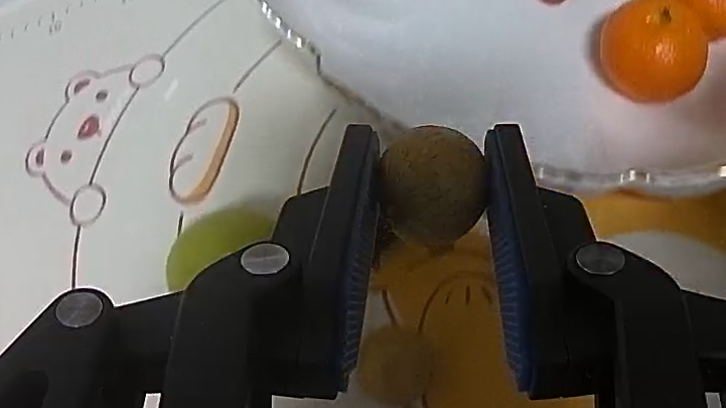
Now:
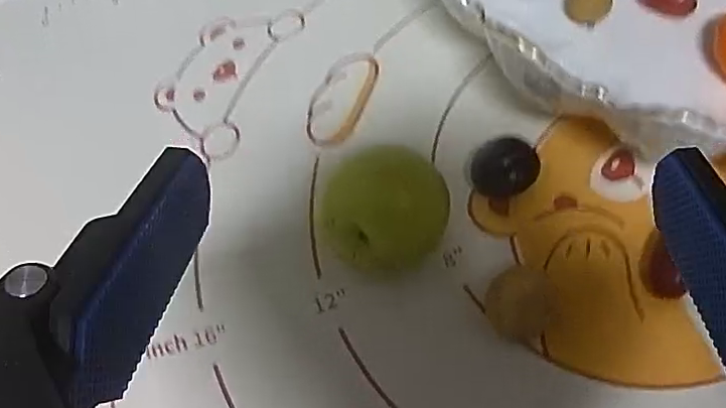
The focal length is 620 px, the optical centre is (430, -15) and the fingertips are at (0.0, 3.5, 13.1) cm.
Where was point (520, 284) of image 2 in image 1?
[389, 344]
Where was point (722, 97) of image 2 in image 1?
[612, 112]
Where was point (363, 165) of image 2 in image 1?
[219, 223]
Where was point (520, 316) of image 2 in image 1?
[387, 380]
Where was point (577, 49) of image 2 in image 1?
[444, 72]
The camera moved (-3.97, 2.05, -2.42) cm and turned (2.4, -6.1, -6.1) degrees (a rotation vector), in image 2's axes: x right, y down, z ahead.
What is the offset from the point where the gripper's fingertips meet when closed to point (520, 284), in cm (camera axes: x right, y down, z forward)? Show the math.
Match in image 1: (389, 344)
Lens distortion: too large to triangulate
Depth by eye ≈ 19.2 cm
Right of the camera ≈ 3.0 cm
Down from the camera ≈ 10.2 cm
From the fingertips = (right, down, depth) - fingertips = (3.0, 10.2, 19.2) - (0.0, 3.5, 13.1) = (3.0, 6.7, 6.1) cm
Is that point where the fingertips would close? no
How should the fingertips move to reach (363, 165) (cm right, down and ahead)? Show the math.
Match in image 1: (219, 223)
Lens distortion: too large to triangulate
Depth by eye ≈ 20.6 cm
Right of the camera ≈ -2.3 cm
Down from the camera ≈ 6.2 cm
From the fingertips = (right, down, depth) - fingertips = (-2.3, 6.2, 20.6) - (0.0, 3.5, 13.1) = (-2.3, 2.7, 7.5) cm
Is that point where the fingertips would close? no
